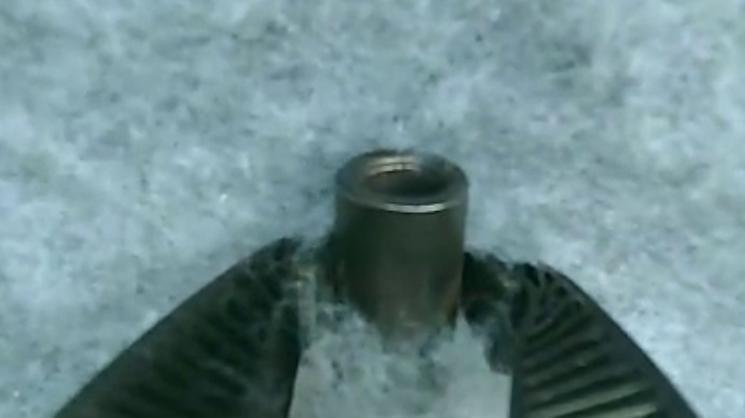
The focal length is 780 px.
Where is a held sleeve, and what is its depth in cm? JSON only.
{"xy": [400, 230], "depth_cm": 10.0}
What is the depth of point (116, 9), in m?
0.100
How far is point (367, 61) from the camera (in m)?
0.101
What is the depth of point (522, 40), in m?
0.098
